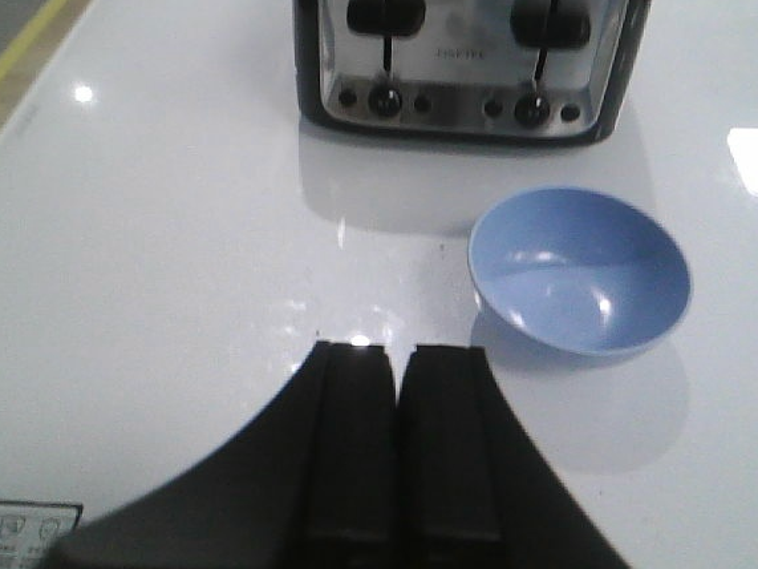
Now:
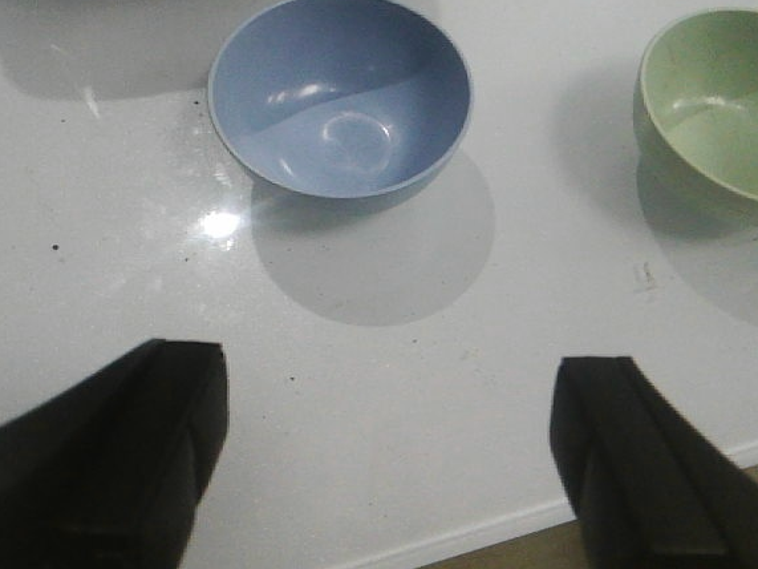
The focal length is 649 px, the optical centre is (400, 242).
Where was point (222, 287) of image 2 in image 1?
hidden
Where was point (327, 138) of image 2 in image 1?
[550, 297]
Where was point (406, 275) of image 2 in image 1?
[601, 434]
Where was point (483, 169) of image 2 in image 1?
[684, 358]
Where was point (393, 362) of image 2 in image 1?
hidden
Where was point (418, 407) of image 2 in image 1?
hidden
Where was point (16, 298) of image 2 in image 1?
[282, 365]
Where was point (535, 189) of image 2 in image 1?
[733, 388]
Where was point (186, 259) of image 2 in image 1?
hidden
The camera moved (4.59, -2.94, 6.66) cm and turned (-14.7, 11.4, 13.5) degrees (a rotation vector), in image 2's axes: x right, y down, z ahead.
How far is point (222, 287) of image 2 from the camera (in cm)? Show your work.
Match in image 1: hidden, so can't triangulate
Depth by eye: about 33.7 cm
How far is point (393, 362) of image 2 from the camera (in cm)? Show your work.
Match in image 1: hidden, so can't triangulate
Depth by eye: about 32.4 cm
